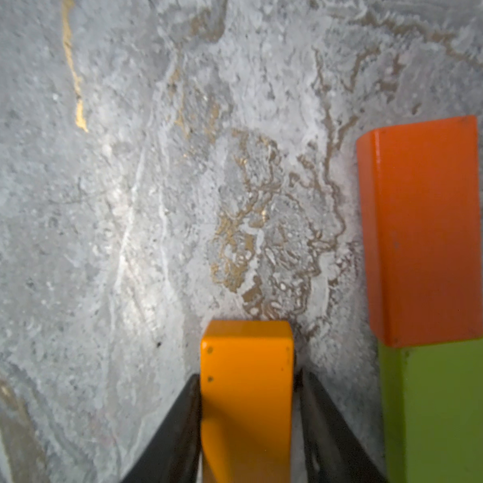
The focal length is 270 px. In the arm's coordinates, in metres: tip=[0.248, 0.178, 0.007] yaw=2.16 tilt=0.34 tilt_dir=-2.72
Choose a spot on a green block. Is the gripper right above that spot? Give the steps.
Green block: pixel (440, 379)
Going straight down, the gripper lands at: (256, 390)
Gap right in the picture ~ 0.054 m
Gap up in the picture ~ 0.014 m
Picture right, in the arm's axes = (cos(yaw), sin(yaw)) = (cos(2.16), sin(2.16)) = (-0.556, 0.831)
Picture up, in the arm's axes = (-sin(yaw), cos(yaw)) = (-0.831, -0.556)
Move = gap right * picture right + gap up * picture up = 0.054 * (-0.556, 0.831) + 0.014 * (-0.831, -0.556) = (-0.042, 0.037) m
New position = tip + move = (0.248, 0.178) + (-0.042, 0.037) = (0.206, 0.215) m
Length of the move = sqrt((-0.042)**2 + 0.037**2) = 0.056 m
Lined up (within 0.02 m)? 0.056 >= 0.02, so no
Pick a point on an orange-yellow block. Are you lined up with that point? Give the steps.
Orange-yellow block: pixel (246, 349)
Going straight down, the gripper lands at: (256, 390)
Gap right in the picture ~ -0.004 m
Gap up in the picture ~ 0.022 m
Picture right, in the arm's axes = (cos(yaw), sin(yaw)) = (cos(2.16), sin(2.16)) = (-0.556, 0.831)
Picture up, in the arm's axes = (-sin(yaw), cos(yaw)) = (-0.831, -0.556)
Move = gap right * picture right + gap up * picture up = -0.004 * (-0.556, 0.831) + 0.022 * (-0.831, -0.556) = (-0.016, -0.016) m
New position = tip + move = (0.248, 0.178) + (-0.016, -0.016) = (0.232, 0.162) m
Length of the move = sqrt((-0.016)**2 + (-0.016)**2) = 0.023 m
Lined up (within 0.02 m)? 0.023 >= 0.02, so no
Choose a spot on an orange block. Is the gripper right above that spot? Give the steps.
Orange block: pixel (418, 162)
Going straight down, the gripper lands at: (256, 390)
Gap right in the picture ~ 0.043 m
Gap up in the picture ~ 0.073 m
Picture right, in the arm's axes = (cos(yaw), sin(yaw)) = (cos(2.16), sin(2.16)) = (-0.556, 0.831)
Picture up, in the arm's axes = (-sin(yaw), cos(yaw)) = (-0.831, -0.556)
Move = gap right * picture right + gap up * picture up = 0.043 * (-0.556, 0.831) + 0.073 * (-0.831, -0.556) = (-0.085, -0.005) m
New position = tip + move = (0.248, 0.178) + (-0.085, -0.005) = (0.163, 0.173) m
Length of the move = sqrt((-0.085)**2 + (-0.005)**2) = 0.085 m
Lined up (within 0.02 m)? 0.085 >= 0.02, so no
